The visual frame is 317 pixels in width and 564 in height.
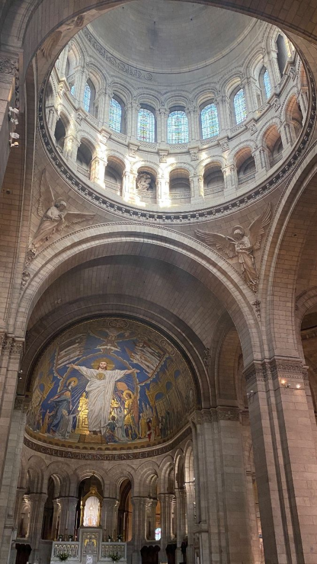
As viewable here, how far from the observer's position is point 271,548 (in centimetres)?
1434

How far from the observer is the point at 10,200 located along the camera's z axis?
1636cm

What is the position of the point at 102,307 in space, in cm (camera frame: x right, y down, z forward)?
(-293, 134, 2448)

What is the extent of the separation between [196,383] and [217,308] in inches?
160

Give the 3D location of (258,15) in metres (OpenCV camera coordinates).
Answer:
(2.64, -7.00, 12.24)

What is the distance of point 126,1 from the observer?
1259 cm

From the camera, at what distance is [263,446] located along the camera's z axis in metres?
15.6

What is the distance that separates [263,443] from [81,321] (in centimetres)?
1194

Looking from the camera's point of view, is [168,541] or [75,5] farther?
[168,541]

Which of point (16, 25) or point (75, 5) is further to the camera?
point (75, 5)

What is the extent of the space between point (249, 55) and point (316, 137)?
30.0 feet

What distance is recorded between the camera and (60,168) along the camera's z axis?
1812 cm

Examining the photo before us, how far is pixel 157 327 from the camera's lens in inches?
969

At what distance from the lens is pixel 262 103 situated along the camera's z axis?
70.4 feet

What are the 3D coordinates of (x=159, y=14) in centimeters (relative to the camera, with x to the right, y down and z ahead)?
(8, -1476, 2577)

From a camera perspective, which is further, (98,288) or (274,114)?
(98,288)

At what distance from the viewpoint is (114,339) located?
2659cm

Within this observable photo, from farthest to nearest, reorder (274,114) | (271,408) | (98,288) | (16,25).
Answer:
1. (98,288)
2. (274,114)
3. (271,408)
4. (16,25)

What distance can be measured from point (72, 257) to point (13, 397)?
6.12 m

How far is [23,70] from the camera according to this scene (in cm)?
977

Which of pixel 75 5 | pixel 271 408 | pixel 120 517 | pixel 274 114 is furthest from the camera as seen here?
pixel 120 517

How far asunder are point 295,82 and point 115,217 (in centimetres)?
897

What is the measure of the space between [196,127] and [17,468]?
18028 millimetres
